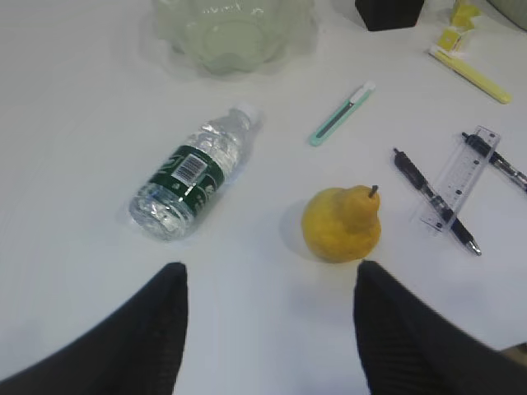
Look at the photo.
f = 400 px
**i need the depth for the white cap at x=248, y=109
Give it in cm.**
roughly 45.7 cm

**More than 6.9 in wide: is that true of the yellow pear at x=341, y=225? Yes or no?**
no

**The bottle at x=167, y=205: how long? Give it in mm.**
roughly 180 mm

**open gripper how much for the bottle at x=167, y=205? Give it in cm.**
roughly 5.7 cm

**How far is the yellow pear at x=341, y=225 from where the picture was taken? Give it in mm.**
roughly 359 mm

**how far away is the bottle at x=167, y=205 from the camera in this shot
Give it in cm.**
roughly 37.6 cm

